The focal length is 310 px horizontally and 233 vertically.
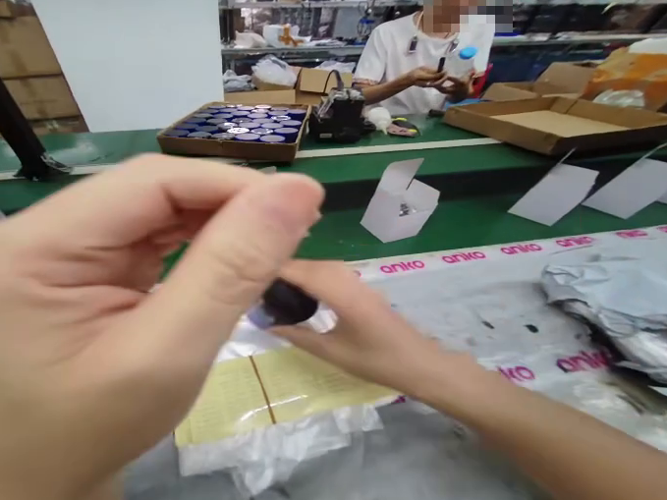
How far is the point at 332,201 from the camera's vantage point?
2.717 feet

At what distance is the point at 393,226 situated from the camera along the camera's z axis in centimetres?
49.7

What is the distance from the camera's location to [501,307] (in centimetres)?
45.6

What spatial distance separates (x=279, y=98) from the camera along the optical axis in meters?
1.679

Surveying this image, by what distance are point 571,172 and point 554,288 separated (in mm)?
292

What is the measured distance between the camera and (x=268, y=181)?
6.3cm

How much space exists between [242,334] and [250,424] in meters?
0.098

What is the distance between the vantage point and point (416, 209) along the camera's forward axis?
0.514m

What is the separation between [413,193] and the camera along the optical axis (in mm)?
508

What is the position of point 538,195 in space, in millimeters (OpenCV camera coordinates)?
(319, -125, 614)

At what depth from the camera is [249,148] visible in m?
0.616

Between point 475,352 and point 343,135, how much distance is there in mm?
668

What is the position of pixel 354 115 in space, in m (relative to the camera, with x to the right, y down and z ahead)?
(0.055, -0.444, 0.762)

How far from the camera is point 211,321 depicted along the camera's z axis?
6.1cm

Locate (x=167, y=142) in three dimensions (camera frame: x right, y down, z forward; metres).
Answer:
(-0.365, -0.323, 0.595)
